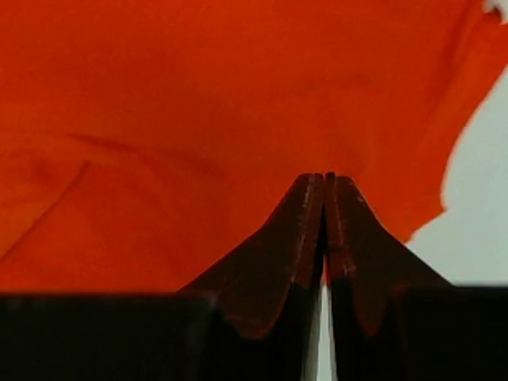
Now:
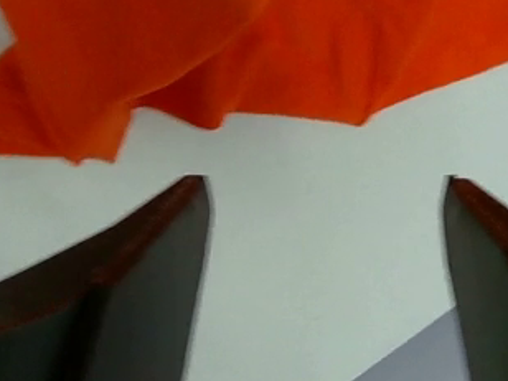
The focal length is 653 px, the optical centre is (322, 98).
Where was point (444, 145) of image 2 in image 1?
hidden
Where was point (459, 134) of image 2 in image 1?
hidden
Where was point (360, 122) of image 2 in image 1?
hidden
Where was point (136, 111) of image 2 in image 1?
out of view
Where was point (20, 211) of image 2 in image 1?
out of view
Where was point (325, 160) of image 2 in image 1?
out of view
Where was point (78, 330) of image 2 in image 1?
on the gripper
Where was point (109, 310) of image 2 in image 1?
on the gripper
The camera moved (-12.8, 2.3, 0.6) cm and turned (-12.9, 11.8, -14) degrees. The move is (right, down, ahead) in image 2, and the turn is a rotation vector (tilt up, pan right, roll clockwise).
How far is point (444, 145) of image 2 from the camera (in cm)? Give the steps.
In image 1: hidden, so can't triangulate
Depth ≈ 35.8 cm
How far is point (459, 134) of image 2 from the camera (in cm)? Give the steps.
In image 1: hidden, so can't triangulate
Depth ≈ 35.8 cm
